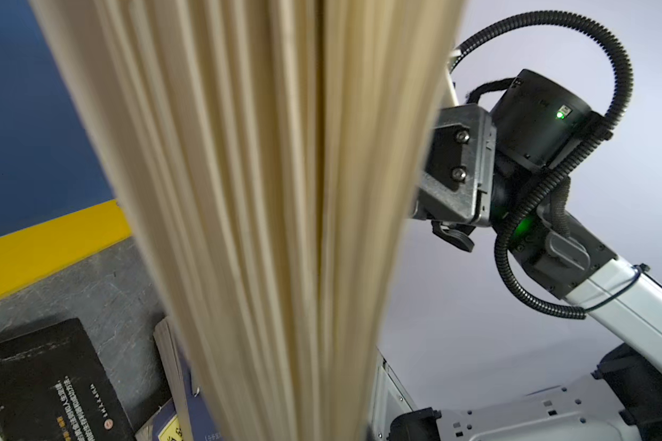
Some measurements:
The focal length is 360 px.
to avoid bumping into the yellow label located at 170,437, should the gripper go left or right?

right

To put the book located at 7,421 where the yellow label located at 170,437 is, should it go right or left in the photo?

right

